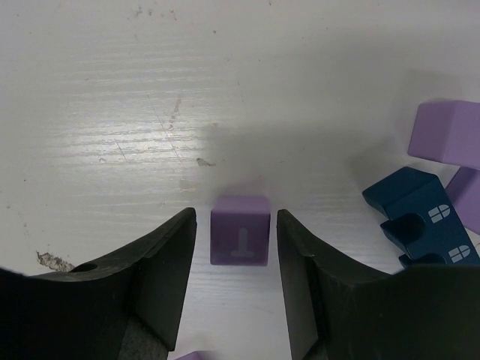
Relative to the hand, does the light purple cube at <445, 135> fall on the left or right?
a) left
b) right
b
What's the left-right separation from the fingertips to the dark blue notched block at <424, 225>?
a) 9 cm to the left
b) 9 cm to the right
b
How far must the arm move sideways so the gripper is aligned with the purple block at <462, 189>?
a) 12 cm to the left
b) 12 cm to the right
b
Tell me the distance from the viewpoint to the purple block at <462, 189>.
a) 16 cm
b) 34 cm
a
